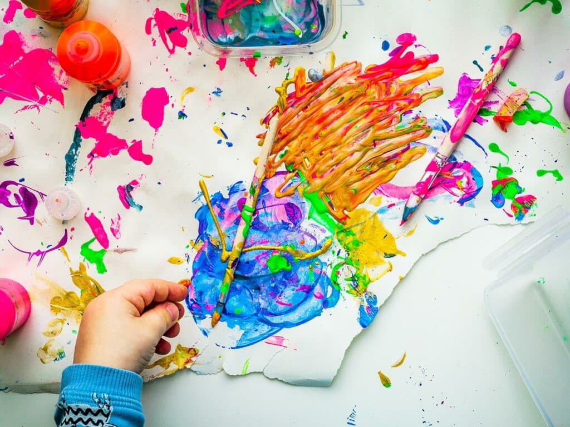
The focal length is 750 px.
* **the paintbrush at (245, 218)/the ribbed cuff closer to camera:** The ribbed cuff.
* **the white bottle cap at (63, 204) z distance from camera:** 58.5 cm.
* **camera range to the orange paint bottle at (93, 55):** 56.3 cm.
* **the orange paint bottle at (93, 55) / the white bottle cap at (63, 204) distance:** 11.8 cm.
